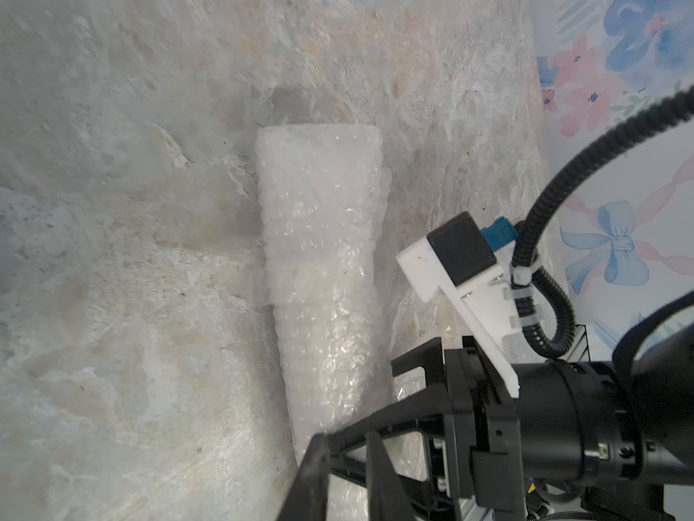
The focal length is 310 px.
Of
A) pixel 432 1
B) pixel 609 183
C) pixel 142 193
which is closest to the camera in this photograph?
pixel 142 193

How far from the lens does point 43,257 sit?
14.6 cm

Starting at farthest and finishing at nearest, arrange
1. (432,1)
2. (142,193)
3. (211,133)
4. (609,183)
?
(609,183)
(432,1)
(211,133)
(142,193)

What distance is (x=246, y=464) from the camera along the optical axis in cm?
19.8

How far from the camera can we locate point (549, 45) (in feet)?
1.862

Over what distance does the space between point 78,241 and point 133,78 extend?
3.39 inches

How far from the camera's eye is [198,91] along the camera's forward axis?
190mm

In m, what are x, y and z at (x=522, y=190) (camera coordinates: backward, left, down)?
(-0.451, -0.250, -0.093)

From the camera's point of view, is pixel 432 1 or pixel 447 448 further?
pixel 432 1

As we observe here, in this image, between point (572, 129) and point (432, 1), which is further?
point (572, 129)

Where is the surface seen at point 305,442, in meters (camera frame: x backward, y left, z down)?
(-0.182, 0.024, 0.099)

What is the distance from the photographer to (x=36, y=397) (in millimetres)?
143

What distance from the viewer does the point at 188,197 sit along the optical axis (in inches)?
7.25

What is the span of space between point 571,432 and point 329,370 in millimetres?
127

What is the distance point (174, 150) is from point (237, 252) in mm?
64

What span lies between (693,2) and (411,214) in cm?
54.0

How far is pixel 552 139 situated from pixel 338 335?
625 mm

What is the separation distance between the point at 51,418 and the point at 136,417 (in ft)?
0.112

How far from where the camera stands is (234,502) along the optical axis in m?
0.192

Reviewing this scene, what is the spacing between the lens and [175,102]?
0.597 feet

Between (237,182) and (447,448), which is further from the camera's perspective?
(237,182)

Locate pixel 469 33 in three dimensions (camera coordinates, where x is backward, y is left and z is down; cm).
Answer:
(-37.4, -14.5, -24.9)

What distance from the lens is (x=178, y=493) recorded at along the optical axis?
0.175 metres
